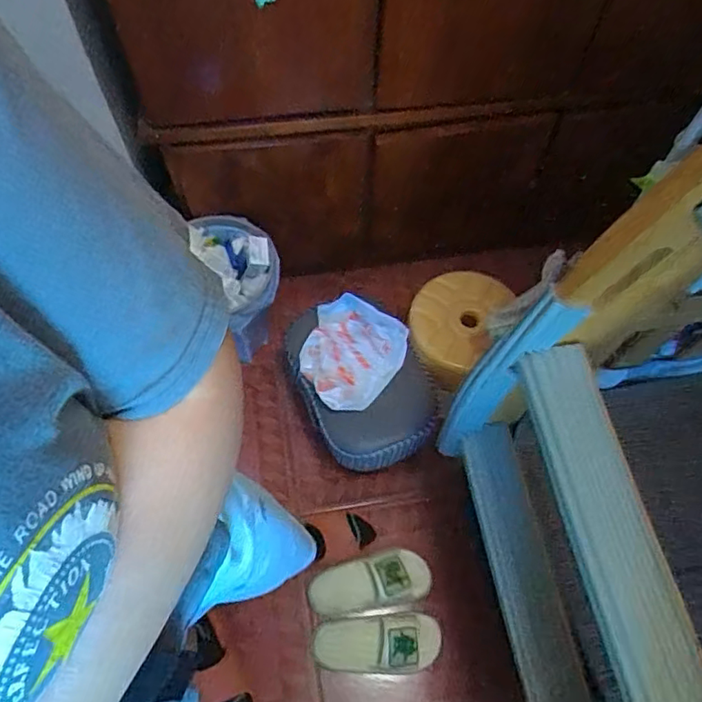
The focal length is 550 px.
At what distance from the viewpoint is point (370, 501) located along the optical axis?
1.21m

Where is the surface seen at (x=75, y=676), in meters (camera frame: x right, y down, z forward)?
(-0.105, 0.124, 0.210)

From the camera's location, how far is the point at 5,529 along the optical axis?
0.15 meters

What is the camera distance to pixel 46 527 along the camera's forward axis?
164mm

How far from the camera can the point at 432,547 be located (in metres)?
1.17

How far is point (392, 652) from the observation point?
102.9 centimetres

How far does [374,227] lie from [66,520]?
134.9 centimetres

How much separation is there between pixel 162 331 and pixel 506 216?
4.331ft

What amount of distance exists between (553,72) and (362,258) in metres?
0.69

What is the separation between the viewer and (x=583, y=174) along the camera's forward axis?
125.9cm

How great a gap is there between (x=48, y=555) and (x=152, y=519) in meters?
0.06

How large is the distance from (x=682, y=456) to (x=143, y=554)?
3.258ft

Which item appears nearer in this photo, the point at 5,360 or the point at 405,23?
the point at 5,360

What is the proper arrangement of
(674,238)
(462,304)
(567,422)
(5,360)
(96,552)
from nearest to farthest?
(5,360)
(96,552)
(674,238)
(567,422)
(462,304)

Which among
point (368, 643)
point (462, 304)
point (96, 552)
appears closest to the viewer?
point (96, 552)

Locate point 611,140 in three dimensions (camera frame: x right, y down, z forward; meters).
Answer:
(0.548, -0.443, 1.158)

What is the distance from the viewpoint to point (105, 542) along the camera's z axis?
19.1 cm

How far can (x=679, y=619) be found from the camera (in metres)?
0.54

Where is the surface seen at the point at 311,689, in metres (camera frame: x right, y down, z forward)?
(-0.076, 0.651, 1.060)

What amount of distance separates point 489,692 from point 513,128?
1.11 metres

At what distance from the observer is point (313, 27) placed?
0.91 metres

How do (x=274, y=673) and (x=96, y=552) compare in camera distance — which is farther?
(x=274, y=673)

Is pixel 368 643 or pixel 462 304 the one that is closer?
pixel 368 643
